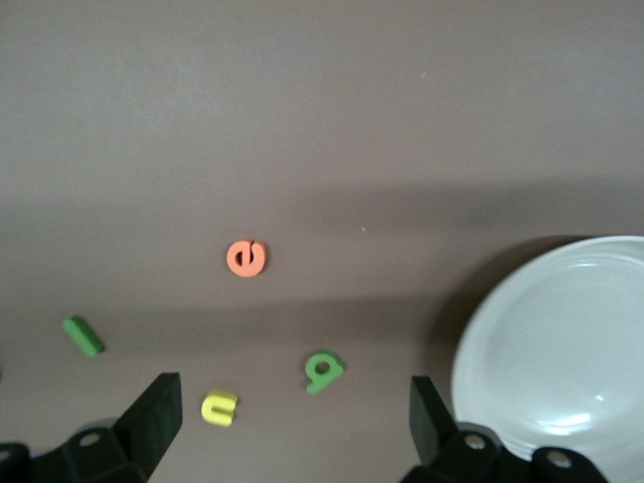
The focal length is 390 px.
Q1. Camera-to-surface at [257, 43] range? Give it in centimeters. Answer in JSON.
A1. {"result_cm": 23.8}

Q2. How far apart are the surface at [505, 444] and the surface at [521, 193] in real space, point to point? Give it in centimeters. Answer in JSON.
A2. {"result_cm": 18.7}

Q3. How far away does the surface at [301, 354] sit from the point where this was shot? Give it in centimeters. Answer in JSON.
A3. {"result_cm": 28.7}

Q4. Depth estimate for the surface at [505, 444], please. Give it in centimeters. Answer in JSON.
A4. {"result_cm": 28.9}

